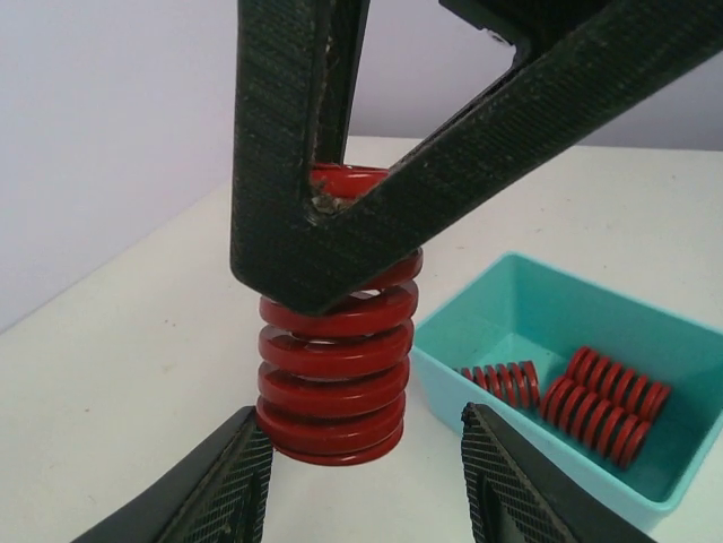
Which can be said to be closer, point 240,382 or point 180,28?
point 240,382

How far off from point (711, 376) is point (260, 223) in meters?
0.26

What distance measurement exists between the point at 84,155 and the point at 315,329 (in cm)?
55.2

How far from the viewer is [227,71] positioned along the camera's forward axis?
0.64 metres

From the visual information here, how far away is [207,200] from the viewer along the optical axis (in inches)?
24.74

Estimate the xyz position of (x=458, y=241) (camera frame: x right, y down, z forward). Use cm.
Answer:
(9.6, -3.4, 43.4)

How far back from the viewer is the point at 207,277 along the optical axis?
18.68 inches

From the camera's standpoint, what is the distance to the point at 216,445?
7.2 centimetres

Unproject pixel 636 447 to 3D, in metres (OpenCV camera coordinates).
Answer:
(0.140, 0.087, 0.222)

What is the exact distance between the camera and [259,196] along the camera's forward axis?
0.06 metres

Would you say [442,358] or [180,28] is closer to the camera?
[442,358]

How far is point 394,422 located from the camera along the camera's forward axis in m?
0.08

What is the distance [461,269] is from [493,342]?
96 millimetres

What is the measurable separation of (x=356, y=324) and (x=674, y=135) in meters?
0.60

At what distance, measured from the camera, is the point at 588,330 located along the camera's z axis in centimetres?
27.2

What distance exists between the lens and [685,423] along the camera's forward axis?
245 mm

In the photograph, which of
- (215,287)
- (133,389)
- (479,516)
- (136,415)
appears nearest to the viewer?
(479,516)
